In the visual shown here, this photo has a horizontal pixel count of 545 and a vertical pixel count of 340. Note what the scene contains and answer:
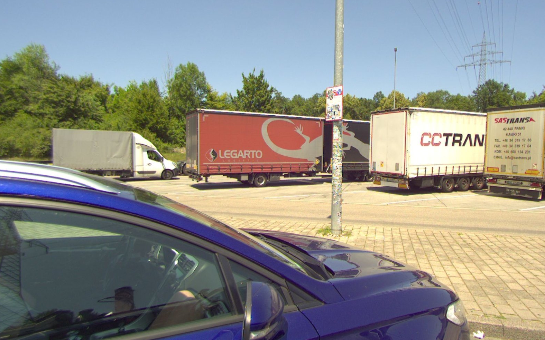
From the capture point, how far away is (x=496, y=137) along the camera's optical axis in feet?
49.9

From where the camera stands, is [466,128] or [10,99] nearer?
[466,128]

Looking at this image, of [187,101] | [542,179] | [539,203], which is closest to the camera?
[539,203]

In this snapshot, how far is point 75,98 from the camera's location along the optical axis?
4121cm

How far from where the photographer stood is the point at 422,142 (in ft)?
52.5

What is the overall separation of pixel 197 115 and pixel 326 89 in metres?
12.0

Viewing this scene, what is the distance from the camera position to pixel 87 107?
39.4 meters

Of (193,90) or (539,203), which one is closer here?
(539,203)

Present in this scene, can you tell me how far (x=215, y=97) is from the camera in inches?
1732

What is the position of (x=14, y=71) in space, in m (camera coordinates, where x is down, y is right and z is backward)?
(-12.05, -32.63, -45.18)

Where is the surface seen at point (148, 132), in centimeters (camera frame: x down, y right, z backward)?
(-348, -1191, -3351)

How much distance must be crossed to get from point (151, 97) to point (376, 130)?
28728 millimetres

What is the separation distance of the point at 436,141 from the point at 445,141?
0.77 m

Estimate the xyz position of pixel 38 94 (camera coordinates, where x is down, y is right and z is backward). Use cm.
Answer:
(-763, -2458, -3738)

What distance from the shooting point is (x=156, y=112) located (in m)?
38.2

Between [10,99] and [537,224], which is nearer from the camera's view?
[537,224]

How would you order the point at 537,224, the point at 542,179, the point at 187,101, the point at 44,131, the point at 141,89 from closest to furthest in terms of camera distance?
the point at 537,224 → the point at 542,179 → the point at 44,131 → the point at 141,89 → the point at 187,101

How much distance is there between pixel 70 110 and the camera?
123 ft

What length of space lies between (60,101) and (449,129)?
122 feet

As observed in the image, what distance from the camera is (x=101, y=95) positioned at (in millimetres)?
45621

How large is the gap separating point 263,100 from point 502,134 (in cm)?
3264

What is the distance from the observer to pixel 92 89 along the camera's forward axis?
44.5 metres

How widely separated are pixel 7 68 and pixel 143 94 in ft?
70.1
